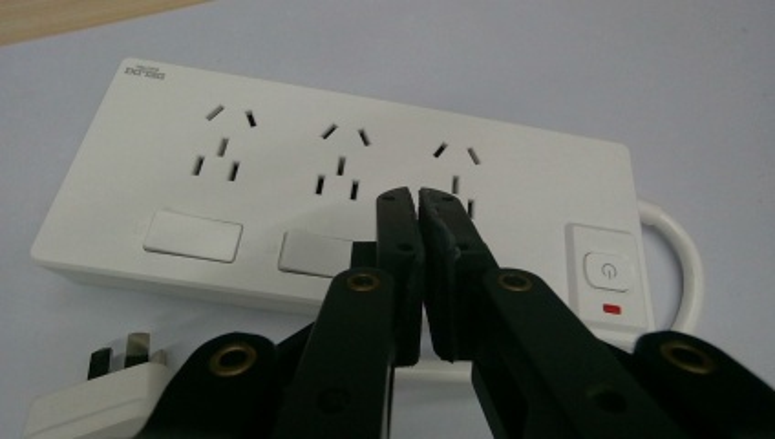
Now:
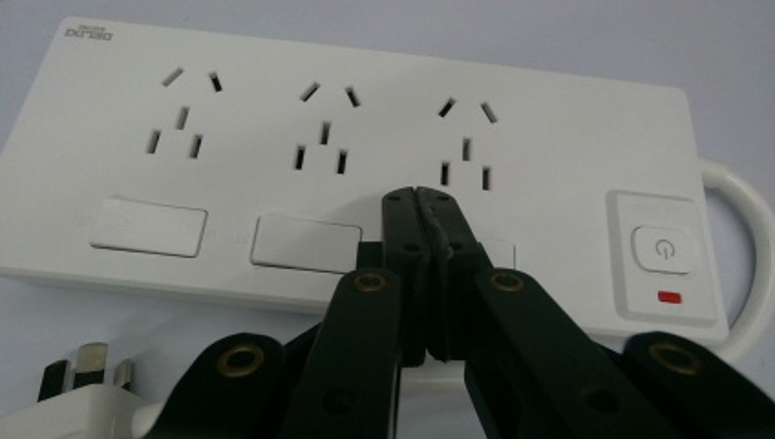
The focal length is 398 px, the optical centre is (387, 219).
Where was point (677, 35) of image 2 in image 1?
[626, 99]
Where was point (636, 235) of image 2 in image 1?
[587, 259]
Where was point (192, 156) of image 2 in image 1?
[230, 179]
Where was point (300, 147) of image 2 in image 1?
[320, 176]
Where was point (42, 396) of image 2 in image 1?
[91, 375]
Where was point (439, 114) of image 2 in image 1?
[434, 155]
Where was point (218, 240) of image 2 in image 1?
[251, 249]
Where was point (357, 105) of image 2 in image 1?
[367, 144]
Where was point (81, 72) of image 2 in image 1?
[138, 104]
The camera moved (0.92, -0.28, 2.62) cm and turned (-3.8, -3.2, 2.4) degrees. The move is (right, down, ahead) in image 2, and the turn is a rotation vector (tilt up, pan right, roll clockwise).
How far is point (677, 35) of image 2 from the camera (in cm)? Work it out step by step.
Same point in image 1: (626, 99)
Lens distortion: small
Without the rotation = (626, 99) rotated by (3.8, 3.2, -2.4) degrees = (657, 53)
Parallax in x = 657 - 677 = -20 px
Pixels from centre = 657 - 387 = 270 px
Depth = (focal length · move right - pixels from centre · move ahead) / parallax = (398 · 0.92 - 270 · 2.62) / (-20) = (366.16 - 707.4) / (-20) = -341.24 / (-20) = 17.1 cm
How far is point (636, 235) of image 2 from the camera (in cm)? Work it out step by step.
Same point in image 1: (587, 259)
Lens distortion: small
Without the rotation = (587, 259) rotated by (3.8, 3.2, -2.4) degrees = (616, 224)
Parallax in x = 616 - 636 = -20 px
Pixels from centre = 616 - 387 = 229 px
Depth = (focal length · move right - pixels from centre · move ahead) / parallax = (398 · 0.92 - 229 · 2.62) / (-20) = (366.16 - 599.98) / (-20) = -233.82 / (-20) = 11.7 cm
